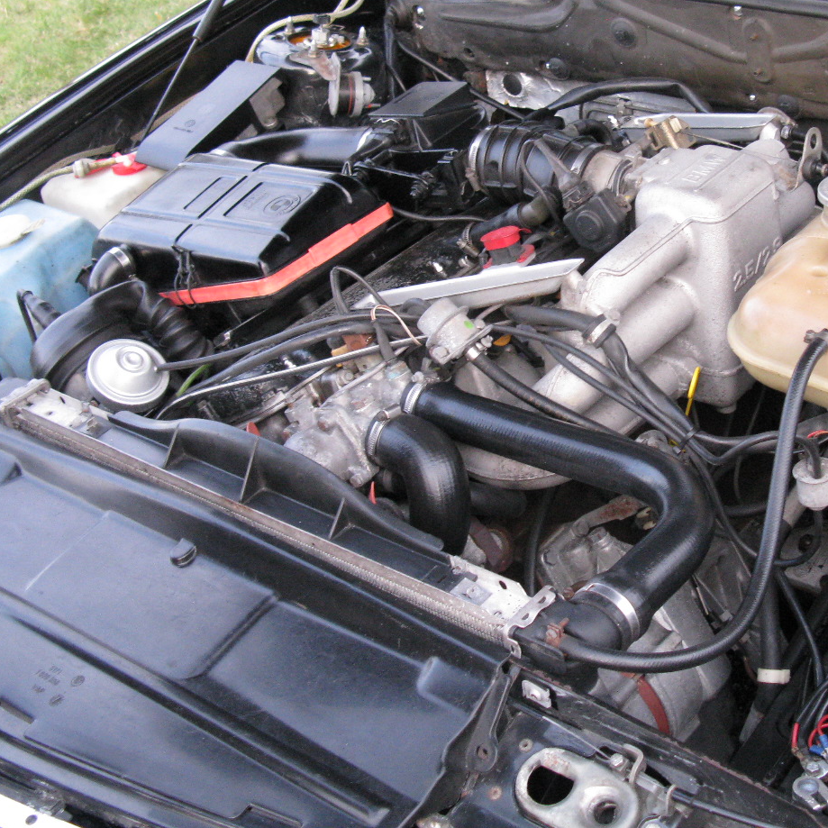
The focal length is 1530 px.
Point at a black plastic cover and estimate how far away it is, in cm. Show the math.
Pixel: (232, 221)
Edge pixels: (96, 243), (376, 197)
Span in pixels = sqrt((376 - 96)**2 + (243 - 197)**2) = 284 px
Physical span ~ 35.8 cm
Distance from the camera = focal length * physical span / span in pixels = 1530 * 35.8 / 284 = 192.9 cm
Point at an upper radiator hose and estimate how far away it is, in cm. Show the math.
Pixel: (604, 471)
Edge pixels: (433, 385), (682, 584)
Span in pixels = sqrt((682 - 433)**2 + (584 - 385)**2) = 319 px
Physical span ~ 32.6 cm
Distance from the camera = focal length * physical span / span in pixels = 1530 * 32.6 / 319 = 156.4 cm
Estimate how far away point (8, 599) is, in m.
1.586
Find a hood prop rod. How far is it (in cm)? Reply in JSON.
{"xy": [216, 4], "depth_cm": 240.5}
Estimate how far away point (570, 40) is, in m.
2.200
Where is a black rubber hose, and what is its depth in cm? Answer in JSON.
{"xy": [759, 560], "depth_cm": 148.4}
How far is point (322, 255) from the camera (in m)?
1.896
